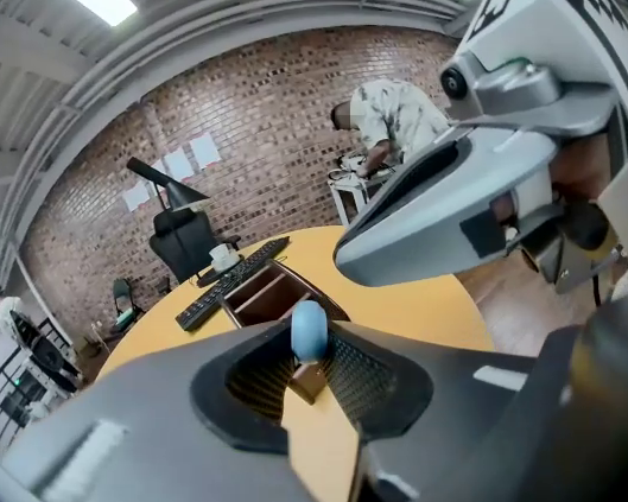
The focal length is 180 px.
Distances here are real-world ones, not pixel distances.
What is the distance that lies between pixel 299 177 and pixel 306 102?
765 millimetres

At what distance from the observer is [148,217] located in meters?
1.450

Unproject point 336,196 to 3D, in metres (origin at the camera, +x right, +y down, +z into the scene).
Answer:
(0.237, -0.564, 1.788)

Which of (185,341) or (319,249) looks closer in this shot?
(185,341)

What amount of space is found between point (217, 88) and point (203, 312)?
6.381 feet

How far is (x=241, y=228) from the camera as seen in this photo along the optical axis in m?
1.726

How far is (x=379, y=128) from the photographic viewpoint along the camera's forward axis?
2.563 feet

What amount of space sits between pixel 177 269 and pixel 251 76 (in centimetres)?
189.4

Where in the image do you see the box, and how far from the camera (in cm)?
[268, 296], 25.6 cm

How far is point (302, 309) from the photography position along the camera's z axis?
0.101 meters

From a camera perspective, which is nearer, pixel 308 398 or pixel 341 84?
pixel 308 398

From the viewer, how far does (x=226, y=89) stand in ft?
3.873

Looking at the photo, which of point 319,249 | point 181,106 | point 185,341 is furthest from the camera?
point 181,106

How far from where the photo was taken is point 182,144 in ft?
4.172

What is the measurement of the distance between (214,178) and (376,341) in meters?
1.859

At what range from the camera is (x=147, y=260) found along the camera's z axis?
1603mm

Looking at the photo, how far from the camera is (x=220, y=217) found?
163.1 centimetres

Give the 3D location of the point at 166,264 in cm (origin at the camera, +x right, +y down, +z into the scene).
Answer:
(-117.6, 12.7, 118.6)
